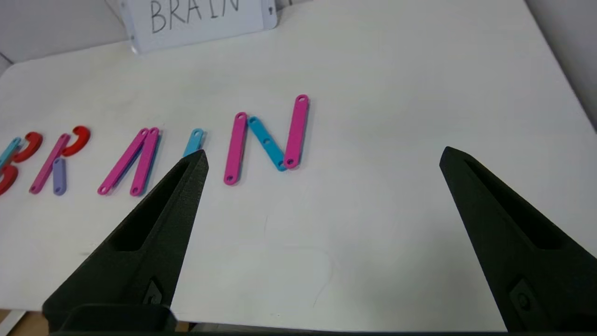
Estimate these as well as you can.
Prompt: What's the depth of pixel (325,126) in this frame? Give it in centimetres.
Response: 43.0

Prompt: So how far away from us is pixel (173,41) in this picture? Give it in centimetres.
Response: 64.4

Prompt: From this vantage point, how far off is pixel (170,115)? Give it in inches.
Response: 21.0

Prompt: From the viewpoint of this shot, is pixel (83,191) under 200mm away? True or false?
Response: False

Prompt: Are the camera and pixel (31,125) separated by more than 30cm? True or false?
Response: True

